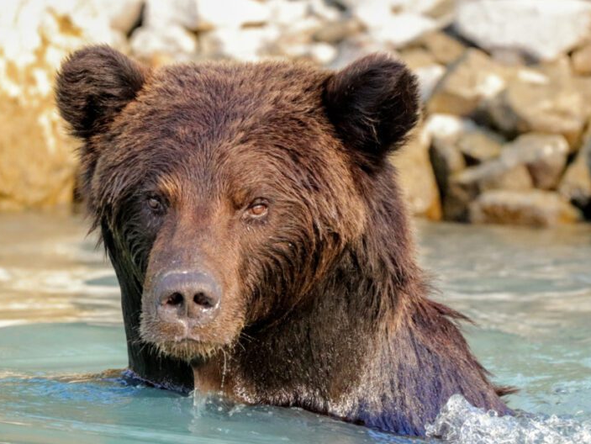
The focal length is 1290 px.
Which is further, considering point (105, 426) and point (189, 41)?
point (189, 41)

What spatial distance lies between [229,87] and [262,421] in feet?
4.83

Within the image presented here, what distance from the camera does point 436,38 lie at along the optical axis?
2125cm

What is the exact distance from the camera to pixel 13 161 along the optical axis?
1765cm

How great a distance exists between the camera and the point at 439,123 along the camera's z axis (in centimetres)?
1945

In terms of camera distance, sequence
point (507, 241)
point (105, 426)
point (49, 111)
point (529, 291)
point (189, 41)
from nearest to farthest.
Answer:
point (105, 426) < point (529, 291) < point (507, 241) < point (49, 111) < point (189, 41)

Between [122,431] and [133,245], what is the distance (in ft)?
2.83

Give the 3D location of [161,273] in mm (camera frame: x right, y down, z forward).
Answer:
(-518, 200, 4981)

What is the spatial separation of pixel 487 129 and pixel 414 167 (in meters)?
1.49

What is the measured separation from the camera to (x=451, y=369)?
5.84 metres

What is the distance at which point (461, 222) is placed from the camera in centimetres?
1771

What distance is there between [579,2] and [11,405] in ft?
55.2

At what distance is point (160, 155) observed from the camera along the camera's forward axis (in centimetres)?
542

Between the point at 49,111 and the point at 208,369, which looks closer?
the point at 208,369

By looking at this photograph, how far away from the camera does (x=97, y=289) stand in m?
10.9

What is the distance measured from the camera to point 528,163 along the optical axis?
17994mm

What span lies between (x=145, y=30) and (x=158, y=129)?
1696 cm

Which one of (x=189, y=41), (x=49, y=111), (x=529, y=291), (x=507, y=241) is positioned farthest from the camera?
(x=189, y=41)

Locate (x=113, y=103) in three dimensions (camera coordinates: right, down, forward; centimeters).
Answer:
(-82, -53, 582)

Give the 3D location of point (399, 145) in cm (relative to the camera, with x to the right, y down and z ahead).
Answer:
(45, -33, 565)

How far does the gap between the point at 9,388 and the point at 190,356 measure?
4.69 ft

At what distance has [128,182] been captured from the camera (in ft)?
17.9

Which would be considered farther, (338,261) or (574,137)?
(574,137)
